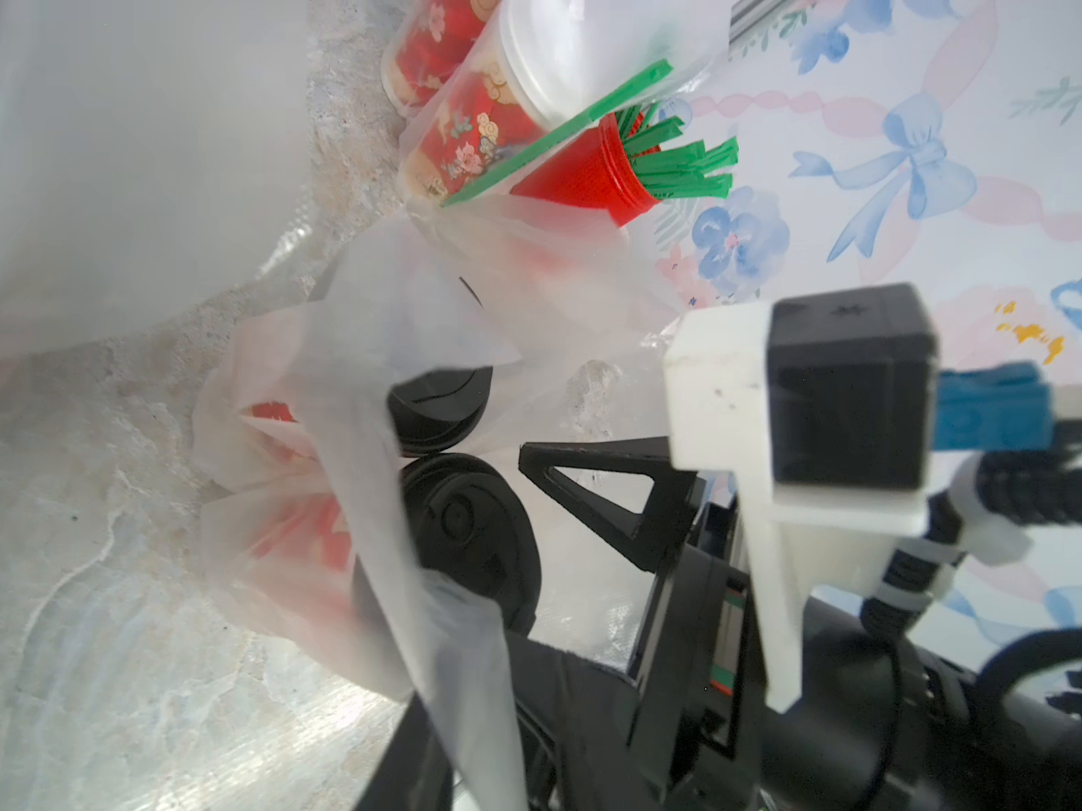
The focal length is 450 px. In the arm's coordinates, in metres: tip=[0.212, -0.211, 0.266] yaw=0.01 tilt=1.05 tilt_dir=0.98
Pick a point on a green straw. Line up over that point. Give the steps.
Green straw: pixel (660, 69)
Spot straight below the gripper: (211, 613)
Gap right in the picture ~ 0.131 m
Gap up in the picture ~ 0.294 m
Picture right, in the arm's axes = (cos(yaw), sin(yaw)) = (cos(0.01), sin(0.01)) = (1.000, 0.010)
Picture up, in the arm's axes = (-sin(yaw), cos(yaw)) = (-0.010, 1.000)
Move = gap right * picture right + gap up * picture up = 0.131 * (1.000, 0.010) + 0.294 * (-0.010, 1.000) = (0.128, 0.295) m
New position = tip + move = (0.212, -0.211) + (0.128, 0.295) = (0.340, 0.084) m
Distance to move = sqrt(0.128**2 + 0.295**2) = 0.322 m
Already lined up (within 0.02 m)? 0.322 >= 0.02, so no
